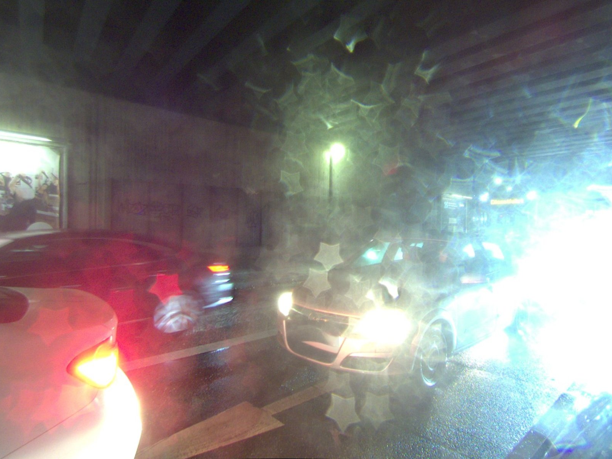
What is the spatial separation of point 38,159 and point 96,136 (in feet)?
5.15

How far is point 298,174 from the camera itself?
15317 mm

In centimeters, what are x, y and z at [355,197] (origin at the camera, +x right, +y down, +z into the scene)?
(229, -145, 1799)

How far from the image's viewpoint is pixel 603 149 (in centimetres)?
1966

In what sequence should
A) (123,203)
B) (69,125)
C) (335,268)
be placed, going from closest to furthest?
(335,268) → (69,125) → (123,203)

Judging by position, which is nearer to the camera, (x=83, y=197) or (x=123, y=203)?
(x=83, y=197)

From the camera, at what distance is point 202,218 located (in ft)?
40.3

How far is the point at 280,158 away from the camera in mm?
14623

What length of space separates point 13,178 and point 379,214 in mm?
15163

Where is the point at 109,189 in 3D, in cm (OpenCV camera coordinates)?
(-543, -105, 1020)

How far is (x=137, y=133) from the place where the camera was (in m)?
10.7

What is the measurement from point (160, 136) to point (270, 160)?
432cm

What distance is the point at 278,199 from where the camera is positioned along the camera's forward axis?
47.9 feet

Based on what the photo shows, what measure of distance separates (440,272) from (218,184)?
9.72 m

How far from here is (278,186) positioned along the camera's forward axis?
14597mm

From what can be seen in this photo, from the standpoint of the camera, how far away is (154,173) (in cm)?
1110

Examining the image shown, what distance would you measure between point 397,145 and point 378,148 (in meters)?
1.11

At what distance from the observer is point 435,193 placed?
23634 mm

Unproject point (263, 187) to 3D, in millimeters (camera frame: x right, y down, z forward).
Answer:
(-1598, -1500, 14049)

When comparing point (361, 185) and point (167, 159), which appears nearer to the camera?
point (167, 159)

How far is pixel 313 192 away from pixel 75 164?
898 cm

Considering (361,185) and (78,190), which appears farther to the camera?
(361,185)

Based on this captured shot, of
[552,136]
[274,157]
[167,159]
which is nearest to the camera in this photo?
[167,159]
